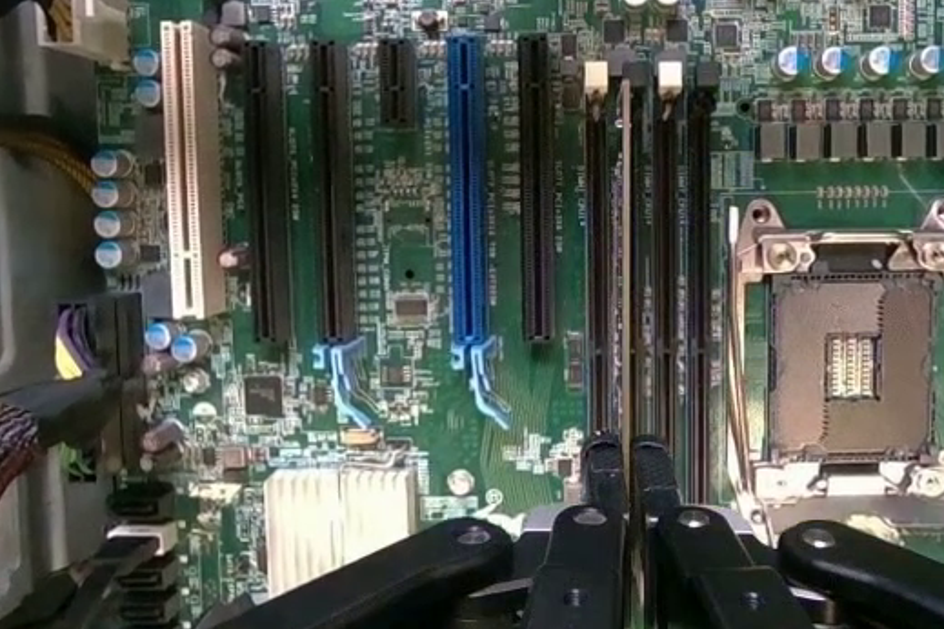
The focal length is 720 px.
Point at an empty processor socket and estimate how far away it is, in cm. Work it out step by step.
Position in the image: (857, 364)
Edges: (852, 275), (852, 462)
Apparent size = 462 - 275 = 187 px
Actual size ≈ 5.8 cm
Distance from the camera = focal length × actual size / apparent size = 720 × 5.8 / 187 = 22.3 cm
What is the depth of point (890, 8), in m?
0.212
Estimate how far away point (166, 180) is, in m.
0.219
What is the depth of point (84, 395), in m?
0.164
